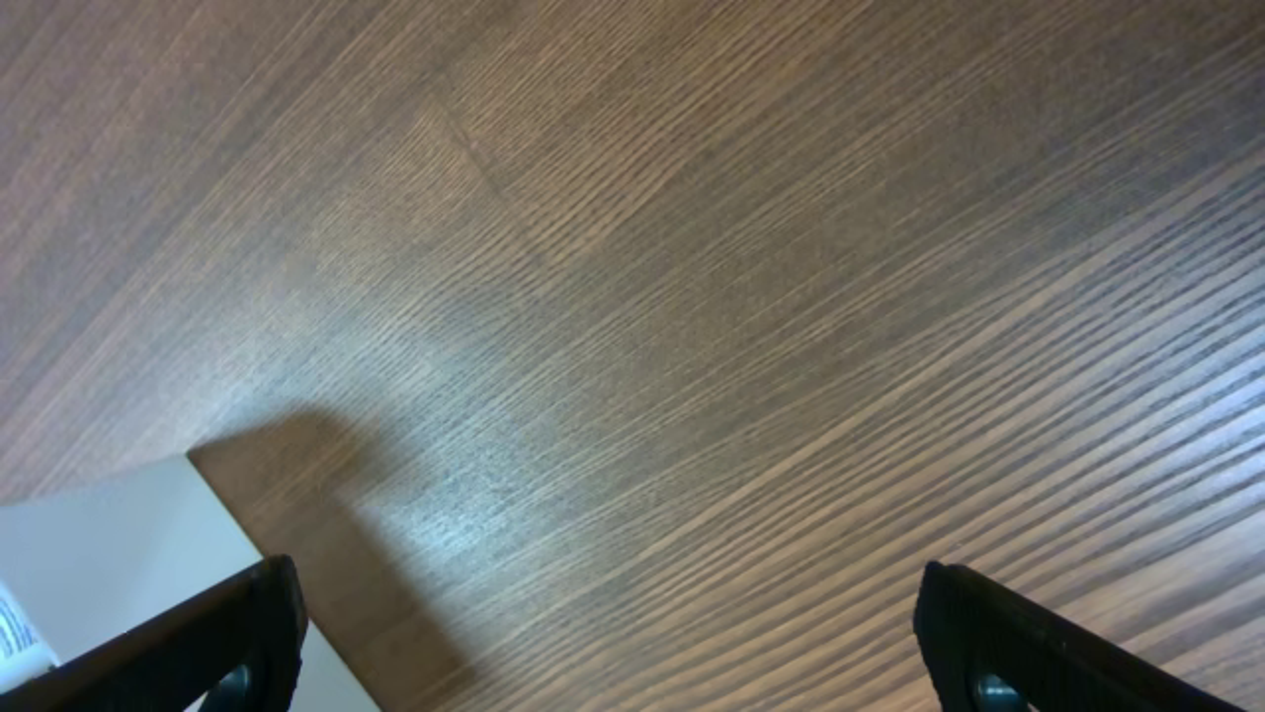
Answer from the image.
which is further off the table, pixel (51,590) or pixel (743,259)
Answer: Of pixel (51,590) and pixel (743,259), pixel (51,590) is higher.
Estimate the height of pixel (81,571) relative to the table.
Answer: Measured up from the table, pixel (81,571) is at 3.0 in.
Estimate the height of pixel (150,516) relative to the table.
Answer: Relative to the table, the height of pixel (150,516) is 1.5 in.
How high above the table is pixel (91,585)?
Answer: Pixel (91,585) is 3.1 in above the table.
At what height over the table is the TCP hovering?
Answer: The fingertips are 7.1 in off the table.
